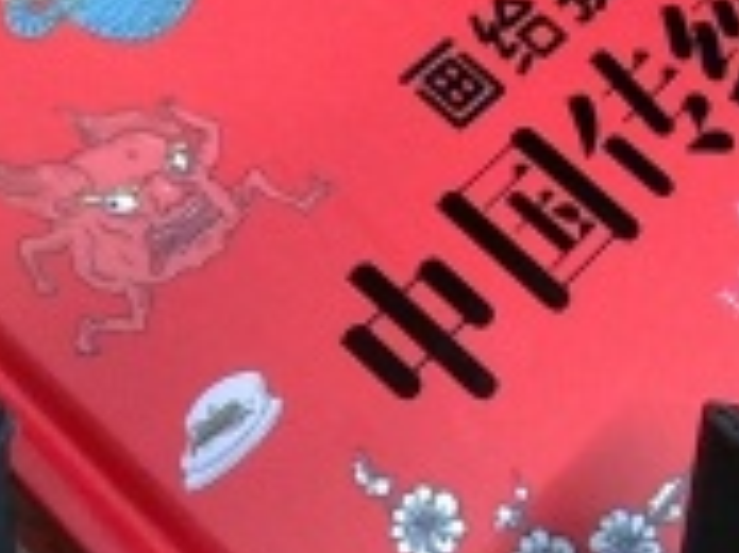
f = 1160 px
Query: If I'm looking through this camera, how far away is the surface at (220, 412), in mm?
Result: 96
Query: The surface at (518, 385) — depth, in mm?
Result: 105
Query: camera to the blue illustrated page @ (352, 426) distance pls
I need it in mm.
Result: Not in this picture
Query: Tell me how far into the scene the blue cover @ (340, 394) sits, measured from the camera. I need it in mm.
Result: No blue cover in view
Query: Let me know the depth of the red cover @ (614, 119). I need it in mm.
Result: 125
